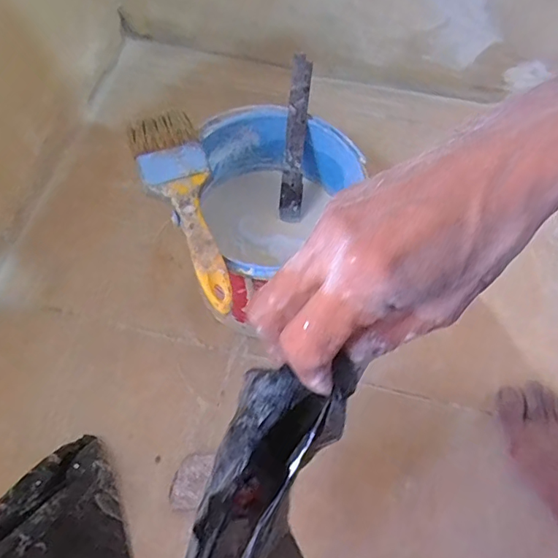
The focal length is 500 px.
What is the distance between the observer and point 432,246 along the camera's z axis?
18.3 cm

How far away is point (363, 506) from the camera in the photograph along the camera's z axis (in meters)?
0.54

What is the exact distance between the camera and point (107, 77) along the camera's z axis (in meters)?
0.74

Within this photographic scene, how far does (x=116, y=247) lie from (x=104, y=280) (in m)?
0.05

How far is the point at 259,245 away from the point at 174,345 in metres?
0.16

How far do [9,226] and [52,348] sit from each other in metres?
0.17

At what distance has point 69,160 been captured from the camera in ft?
2.25

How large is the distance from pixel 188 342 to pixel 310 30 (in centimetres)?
47.9

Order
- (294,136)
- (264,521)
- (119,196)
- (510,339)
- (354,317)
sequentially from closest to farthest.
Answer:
(354,317) < (264,521) < (294,136) < (510,339) < (119,196)

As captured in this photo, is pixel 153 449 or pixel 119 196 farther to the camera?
pixel 119 196

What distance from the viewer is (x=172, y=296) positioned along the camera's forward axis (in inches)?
24.01

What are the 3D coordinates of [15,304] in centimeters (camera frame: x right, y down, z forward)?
(-30.9, 3.0, 58.9)

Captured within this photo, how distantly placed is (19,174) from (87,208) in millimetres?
87

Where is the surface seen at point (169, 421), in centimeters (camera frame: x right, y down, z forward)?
(-11.8, 15.4, 54.3)

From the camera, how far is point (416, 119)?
76.8 centimetres

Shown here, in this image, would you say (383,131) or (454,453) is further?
(383,131)

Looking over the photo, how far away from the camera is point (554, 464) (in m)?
0.51

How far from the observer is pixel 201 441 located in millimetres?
536

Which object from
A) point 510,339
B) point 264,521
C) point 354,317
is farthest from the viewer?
point 510,339

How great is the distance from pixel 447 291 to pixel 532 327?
0.50 metres

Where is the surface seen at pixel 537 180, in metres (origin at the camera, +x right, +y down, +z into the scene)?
(0.097, -0.037, 0.187)

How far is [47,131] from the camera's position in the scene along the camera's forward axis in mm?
647

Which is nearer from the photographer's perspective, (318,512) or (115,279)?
(318,512)
